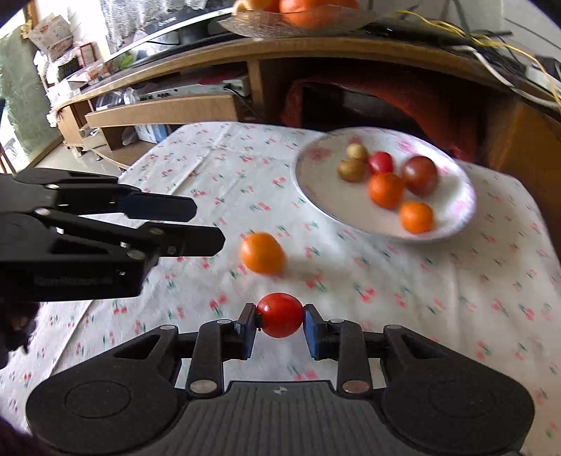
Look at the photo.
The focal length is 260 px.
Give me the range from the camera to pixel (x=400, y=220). The depth is 9 in.
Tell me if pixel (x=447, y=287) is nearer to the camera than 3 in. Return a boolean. False
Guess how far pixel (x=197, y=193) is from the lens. It's roughly 11 in from the lens.
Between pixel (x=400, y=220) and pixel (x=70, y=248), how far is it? Just about 10 in.
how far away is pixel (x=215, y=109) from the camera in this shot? Estimated at 15 in.
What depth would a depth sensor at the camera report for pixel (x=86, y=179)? About 5 in.
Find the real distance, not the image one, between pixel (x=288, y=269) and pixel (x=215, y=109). Estimated: 13 in.
